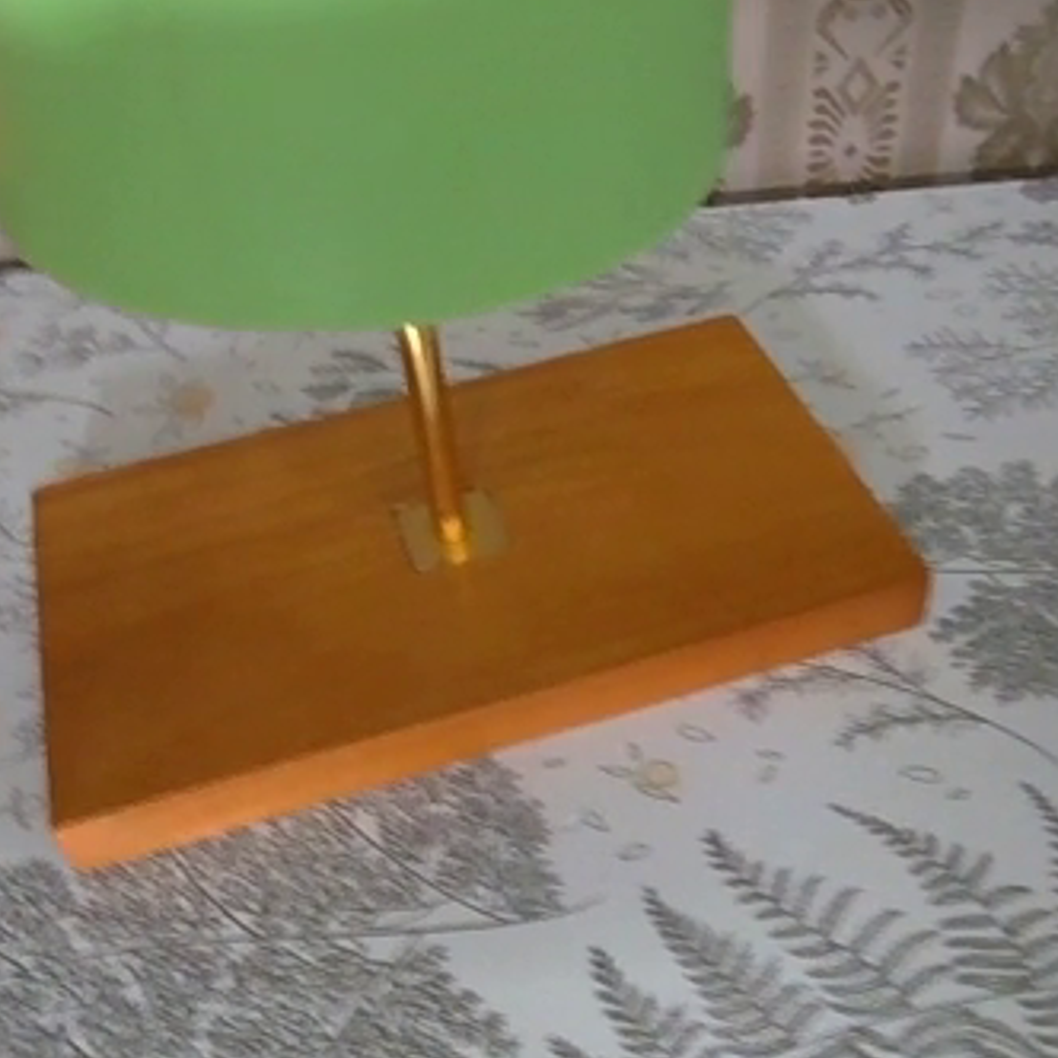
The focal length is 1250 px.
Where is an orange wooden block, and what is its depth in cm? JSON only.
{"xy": [256, 661], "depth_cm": 29.7}
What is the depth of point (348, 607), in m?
0.306
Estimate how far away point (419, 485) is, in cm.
33.5
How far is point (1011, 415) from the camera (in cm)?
36.3
